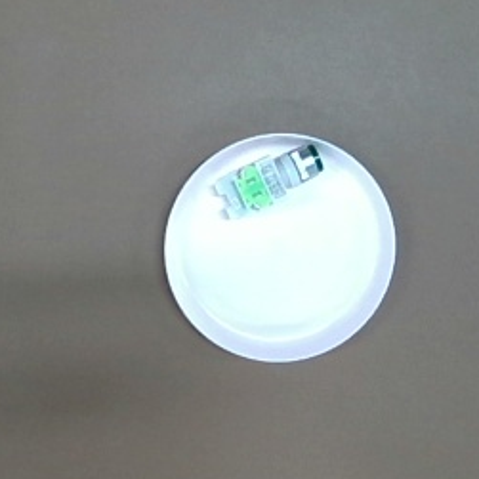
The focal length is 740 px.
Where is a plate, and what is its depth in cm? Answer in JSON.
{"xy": [281, 279], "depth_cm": 60.9}
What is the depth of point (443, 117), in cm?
58.6
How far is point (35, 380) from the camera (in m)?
0.632
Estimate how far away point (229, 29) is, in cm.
58.2
